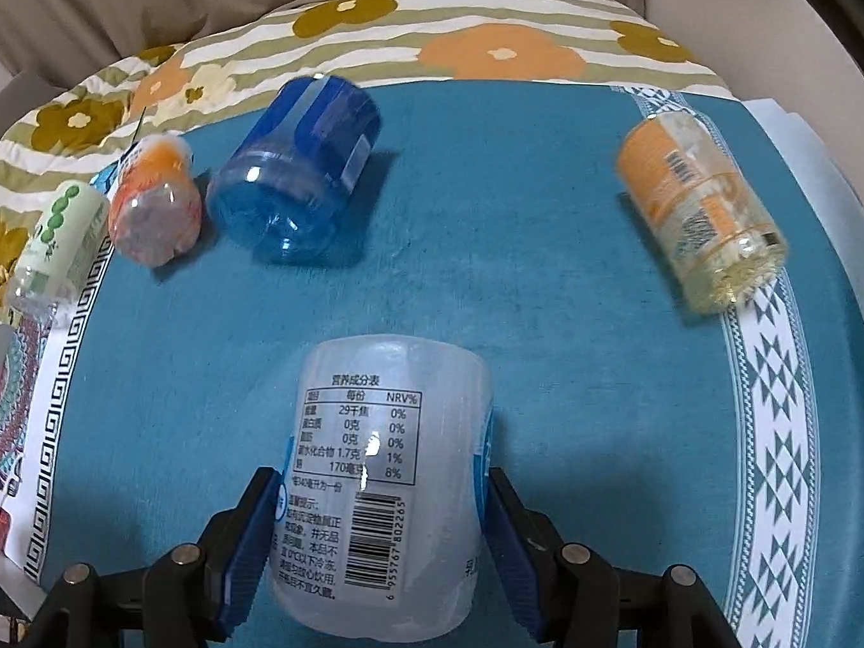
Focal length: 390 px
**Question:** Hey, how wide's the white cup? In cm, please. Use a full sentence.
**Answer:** To fit around the white cup, the fingers should spread 5.1 cm.

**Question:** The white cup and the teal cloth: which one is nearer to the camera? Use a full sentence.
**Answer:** Between the white cup and the teal cloth, the one closer to the camera is the white cup.

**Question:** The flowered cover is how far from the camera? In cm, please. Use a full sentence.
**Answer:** The photo places the flowered cover at a depth of 68.7 cm.

